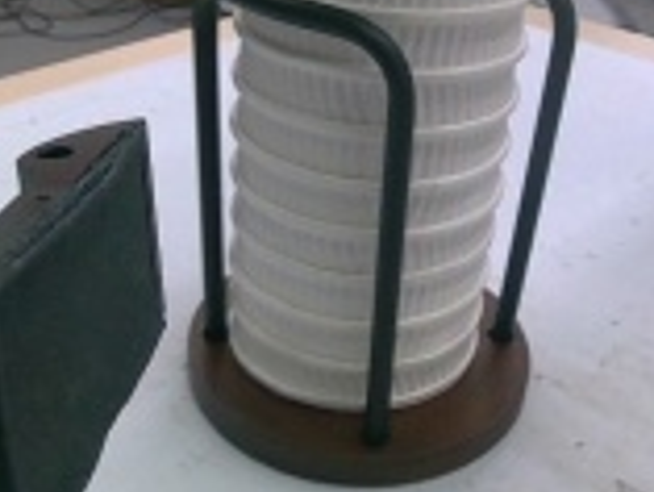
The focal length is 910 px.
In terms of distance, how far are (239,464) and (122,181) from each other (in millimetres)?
178

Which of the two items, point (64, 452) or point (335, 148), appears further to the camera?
point (335, 148)

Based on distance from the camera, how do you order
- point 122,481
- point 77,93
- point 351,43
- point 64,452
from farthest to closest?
1. point 77,93
2. point 122,481
3. point 351,43
4. point 64,452

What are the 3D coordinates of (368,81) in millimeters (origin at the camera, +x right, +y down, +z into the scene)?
(10, -39, 209)

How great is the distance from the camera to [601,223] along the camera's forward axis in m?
0.388

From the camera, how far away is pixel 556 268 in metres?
0.353

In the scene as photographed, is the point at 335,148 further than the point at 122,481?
No

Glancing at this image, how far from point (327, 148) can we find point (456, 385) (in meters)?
0.092

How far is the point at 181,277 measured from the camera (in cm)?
33.6

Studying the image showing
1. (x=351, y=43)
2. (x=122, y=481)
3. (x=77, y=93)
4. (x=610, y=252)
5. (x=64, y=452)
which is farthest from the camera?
(x=77, y=93)

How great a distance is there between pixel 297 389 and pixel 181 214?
5.28 inches

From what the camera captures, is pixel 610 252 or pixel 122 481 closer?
pixel 122 481

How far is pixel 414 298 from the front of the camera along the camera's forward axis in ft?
0.799

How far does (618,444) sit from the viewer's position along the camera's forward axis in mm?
271

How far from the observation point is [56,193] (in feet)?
0.282

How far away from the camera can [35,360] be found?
0.250 feet

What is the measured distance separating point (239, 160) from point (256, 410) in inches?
2.78

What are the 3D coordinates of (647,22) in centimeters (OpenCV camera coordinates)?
(107.7, -74.5, 289.9)

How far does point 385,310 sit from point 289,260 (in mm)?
31

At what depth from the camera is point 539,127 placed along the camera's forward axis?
25.5 cm

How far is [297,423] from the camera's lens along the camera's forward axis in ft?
0.846

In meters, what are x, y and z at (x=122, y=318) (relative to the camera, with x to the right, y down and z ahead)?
(-0.020, 0.007, 0.094)

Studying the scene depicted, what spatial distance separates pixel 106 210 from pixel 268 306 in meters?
0.167
